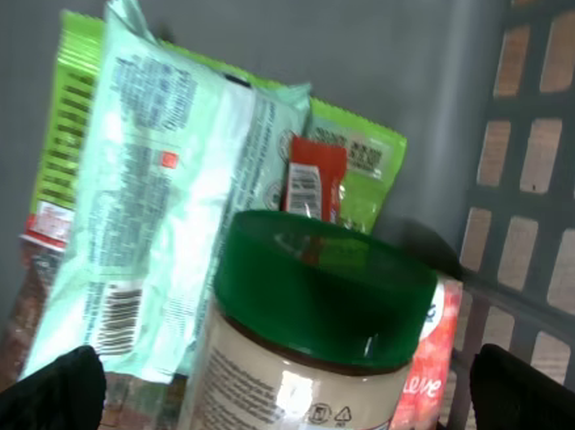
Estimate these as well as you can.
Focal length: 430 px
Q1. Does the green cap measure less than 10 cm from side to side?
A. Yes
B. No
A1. A

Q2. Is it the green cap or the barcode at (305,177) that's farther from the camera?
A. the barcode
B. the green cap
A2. A

